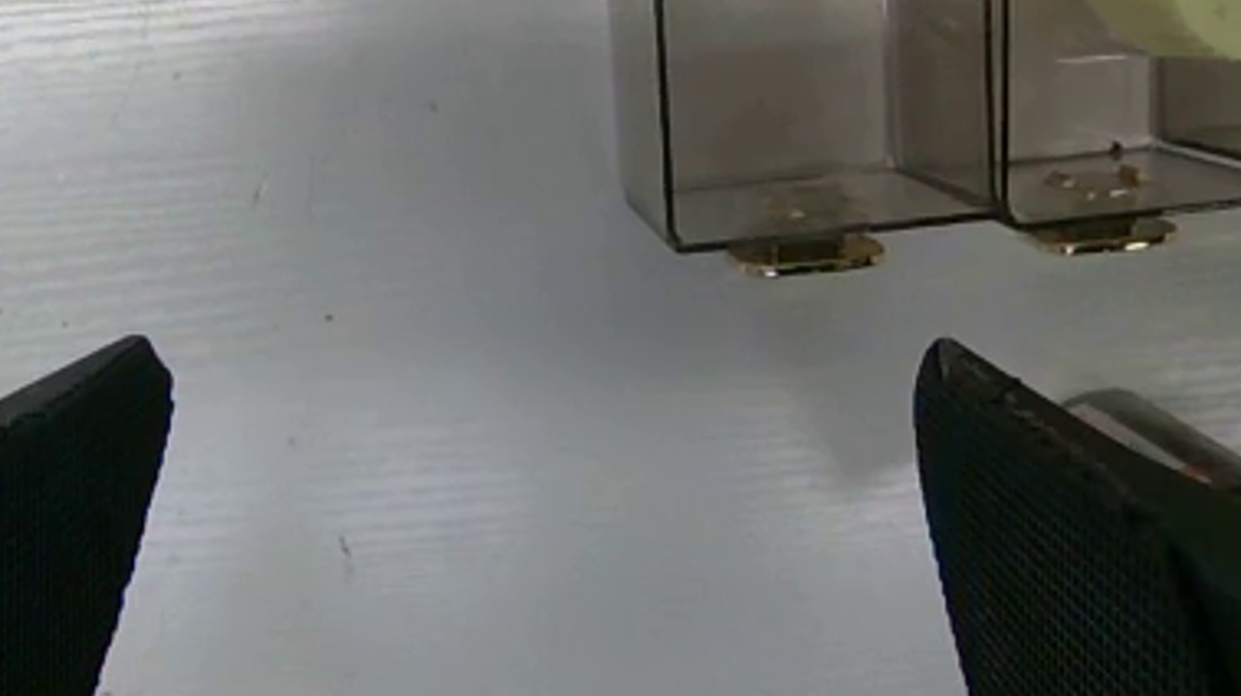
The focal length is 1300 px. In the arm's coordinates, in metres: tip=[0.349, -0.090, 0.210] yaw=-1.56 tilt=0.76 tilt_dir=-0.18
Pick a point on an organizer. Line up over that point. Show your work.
Organizer: at (851, 54)
Spot straight below the gripper: (432, 169)
Offset right in the image ≈ 0.115 m
Offset up in the image ≈ 0.031 m
Image right, in the arm's axes = (cos(yaw), sin(yaw)) = (cos(-1.56), sin(-1.56)) = (0.011, -1.000)
Image up, in the arm's axes = (-sin(yaw), cos(yaw)) = (1.000, 0.011)
Move = offset right × image right + offset up × image up = 0.115 × (0.011, -1.000) + 0.031 × (1.000, 0.011) = (0.032, -0.115) m
Goal = tip + move = (0.349, -0.090) + (0.032, -0.115) = (0.381, -0.205) m
Distance to move = √(0.032² + (-0.115)²) = 0.119 m
Lined up already (within 0.02 m)? 0.119 ≥ 0.02, so no
